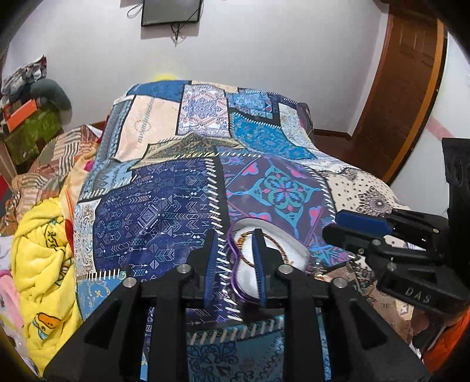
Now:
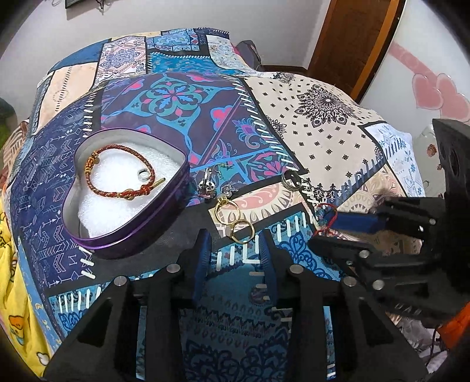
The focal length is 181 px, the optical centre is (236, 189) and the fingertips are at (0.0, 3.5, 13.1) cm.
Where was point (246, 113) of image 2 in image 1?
[328, 213]
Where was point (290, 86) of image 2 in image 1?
[354, 185]
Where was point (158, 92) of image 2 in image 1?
[273, 184]
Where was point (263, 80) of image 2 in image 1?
[337, 180]
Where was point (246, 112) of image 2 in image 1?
[328, 211]
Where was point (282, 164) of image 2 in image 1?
[346, 254]
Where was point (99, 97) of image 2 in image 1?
[219, 169]
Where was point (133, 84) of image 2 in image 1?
[249, 166]
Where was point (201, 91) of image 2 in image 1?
[302, 190]
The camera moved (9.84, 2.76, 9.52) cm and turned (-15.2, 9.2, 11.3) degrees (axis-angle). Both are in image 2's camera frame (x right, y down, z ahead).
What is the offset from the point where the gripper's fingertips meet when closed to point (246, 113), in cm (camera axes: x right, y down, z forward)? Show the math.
Match in image 1: (328, 213)
Lens distortion: too large to triangulate
Depth ≈ 20.8 cm
Right of the camera ≈ 1.3 cm
Down from the camera ≈ -9.3 cm
From the fingertips = (right, down, depth) - fingertips = (1.3, -9.3, 20.8) - (0.0, 3.5, 13.1) = (1.3, -12.8, 7.7) cm
Would the fingertips close on that exact spot? no
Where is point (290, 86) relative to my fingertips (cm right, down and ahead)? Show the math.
Match in image 1: (354, 185)
Lens distortion: too large to triangulate
Depth ≈ 26.2 cm
Right of the camera ≈ 9.2 cm
Down from the camera ≈ -17.5 cm
From the fingertips = (right, down, depth) - fingertips = (9.2, -17.5, 26.2) - (0.0, 3.5, 13.1) = (9.2, -21.0, 13.1) cm
Would the fingertips close on that exact spot? no
